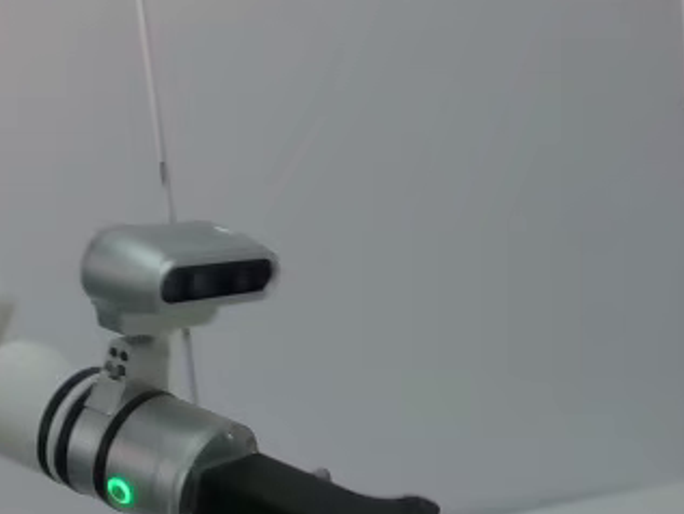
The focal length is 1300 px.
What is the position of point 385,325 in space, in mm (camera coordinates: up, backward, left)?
(-49, -950, -31)

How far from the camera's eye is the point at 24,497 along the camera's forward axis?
0.891 meters

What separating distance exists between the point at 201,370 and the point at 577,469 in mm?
299

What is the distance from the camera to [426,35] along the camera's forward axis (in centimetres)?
94.1

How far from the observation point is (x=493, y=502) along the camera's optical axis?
3.209ft

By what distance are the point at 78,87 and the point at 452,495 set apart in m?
0.396

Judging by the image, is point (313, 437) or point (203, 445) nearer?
point (203, 445)

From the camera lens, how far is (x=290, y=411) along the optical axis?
0.940m

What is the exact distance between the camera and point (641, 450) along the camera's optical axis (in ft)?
3.284

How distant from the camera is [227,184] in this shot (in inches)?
36.18

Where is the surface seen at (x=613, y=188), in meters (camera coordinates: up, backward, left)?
(0.051, -0.980, -0.205)

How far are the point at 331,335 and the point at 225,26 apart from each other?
227 mm

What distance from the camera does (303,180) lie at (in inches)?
36.60

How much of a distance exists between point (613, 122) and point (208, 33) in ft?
1.002

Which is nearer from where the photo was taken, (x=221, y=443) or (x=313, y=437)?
(x=221, y=443)

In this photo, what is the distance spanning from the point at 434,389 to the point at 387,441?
0.171ft

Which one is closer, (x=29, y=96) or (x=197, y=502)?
(x=197, y=502)

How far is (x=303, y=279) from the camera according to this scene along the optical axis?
0.935 metres

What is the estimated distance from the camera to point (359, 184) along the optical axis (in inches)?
36.96

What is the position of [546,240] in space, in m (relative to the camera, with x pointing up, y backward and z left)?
(0.012, -0.973, -0.153)

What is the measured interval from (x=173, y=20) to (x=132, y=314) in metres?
0.390
